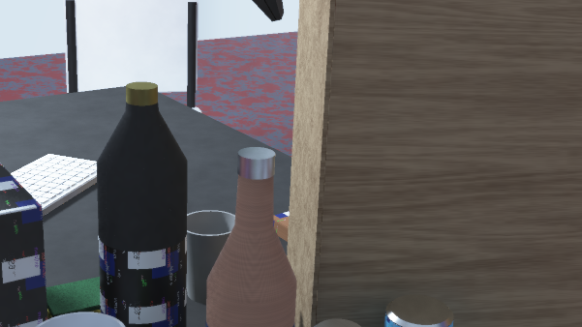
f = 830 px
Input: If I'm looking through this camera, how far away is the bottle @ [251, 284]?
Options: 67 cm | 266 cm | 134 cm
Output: 67 cm
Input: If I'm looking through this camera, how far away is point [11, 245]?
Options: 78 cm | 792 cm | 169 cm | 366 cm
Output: 78 cm
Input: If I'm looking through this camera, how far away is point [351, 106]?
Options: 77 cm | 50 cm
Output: 77 cm
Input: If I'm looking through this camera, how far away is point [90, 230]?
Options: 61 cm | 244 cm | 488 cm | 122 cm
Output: 122 cm
